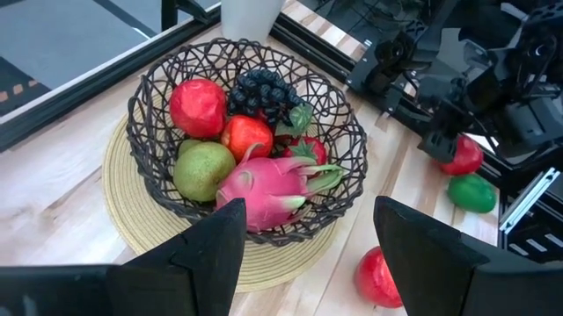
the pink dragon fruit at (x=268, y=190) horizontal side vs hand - Left.
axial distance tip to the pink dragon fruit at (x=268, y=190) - 19.2 centimetres.
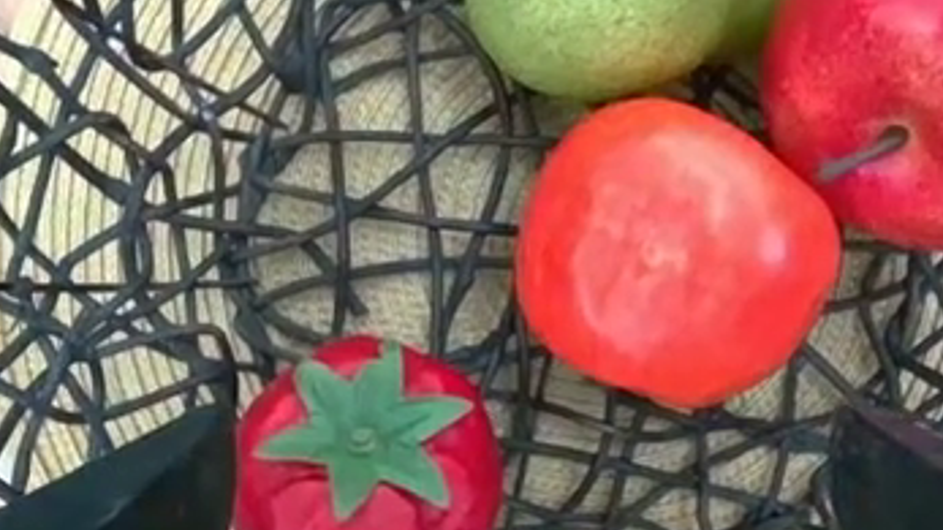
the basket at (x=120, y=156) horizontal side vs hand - Left.
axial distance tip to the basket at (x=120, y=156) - 13.1 centimetres.
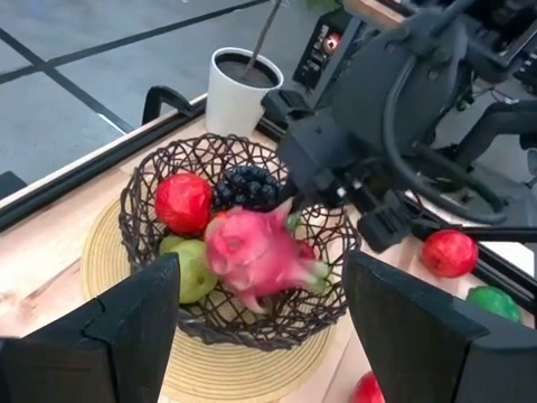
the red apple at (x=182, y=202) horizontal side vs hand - Left.
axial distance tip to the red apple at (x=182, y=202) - 33.9 centimetres.
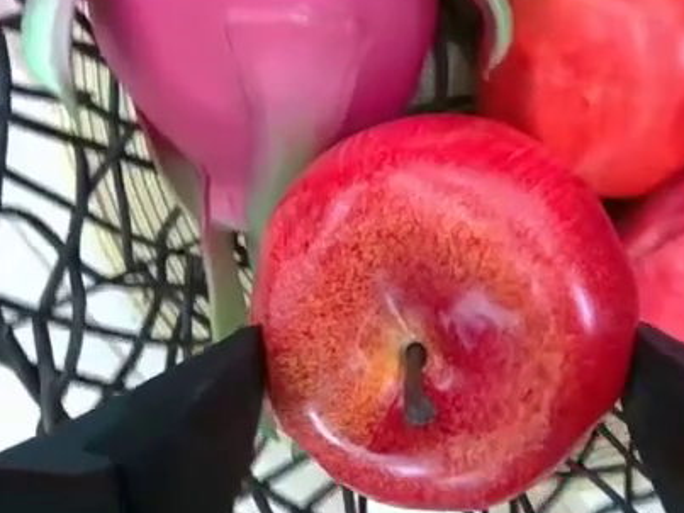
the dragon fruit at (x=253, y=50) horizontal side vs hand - Left.
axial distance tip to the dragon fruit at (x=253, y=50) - 2.3 centimetres.
